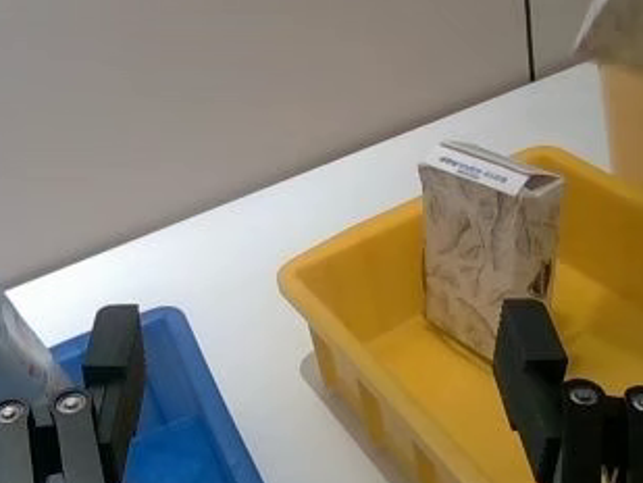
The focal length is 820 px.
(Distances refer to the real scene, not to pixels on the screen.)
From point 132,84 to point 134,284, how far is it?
138 mm

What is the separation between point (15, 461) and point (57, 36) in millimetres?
422

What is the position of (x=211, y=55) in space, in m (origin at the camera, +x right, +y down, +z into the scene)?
(-0.078, -0.132, 0.576)

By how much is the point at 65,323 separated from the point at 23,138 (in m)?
0.127

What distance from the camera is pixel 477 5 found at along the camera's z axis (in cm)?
67.9

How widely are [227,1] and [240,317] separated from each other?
219 mm

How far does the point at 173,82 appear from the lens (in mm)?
571

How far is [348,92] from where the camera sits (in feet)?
2.140

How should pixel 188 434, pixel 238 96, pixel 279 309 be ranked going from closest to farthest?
1. pixel 188 434
2. pixel 279 309
3. pixel 238 96

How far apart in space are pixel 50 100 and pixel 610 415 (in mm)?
460

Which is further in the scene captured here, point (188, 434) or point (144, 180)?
point (144, 180)

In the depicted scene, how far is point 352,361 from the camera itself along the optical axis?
0.375m

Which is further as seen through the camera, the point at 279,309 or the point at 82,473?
the point at 279,309

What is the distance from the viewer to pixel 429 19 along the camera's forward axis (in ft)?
2.168

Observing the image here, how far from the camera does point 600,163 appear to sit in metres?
0.630

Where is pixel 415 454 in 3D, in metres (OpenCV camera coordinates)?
(0.043, 0.098, 0.379)

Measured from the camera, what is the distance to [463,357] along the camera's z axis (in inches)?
18.18

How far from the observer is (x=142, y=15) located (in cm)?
53.8

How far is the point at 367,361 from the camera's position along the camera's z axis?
0.374 m

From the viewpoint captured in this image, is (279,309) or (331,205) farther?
(331,205)

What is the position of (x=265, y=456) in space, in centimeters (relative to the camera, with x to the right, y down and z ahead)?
(-3.0, 11.2, 42.8)

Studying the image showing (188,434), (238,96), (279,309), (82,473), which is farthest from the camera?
(238,96)

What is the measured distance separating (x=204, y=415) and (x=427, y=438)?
10.3 centimetres
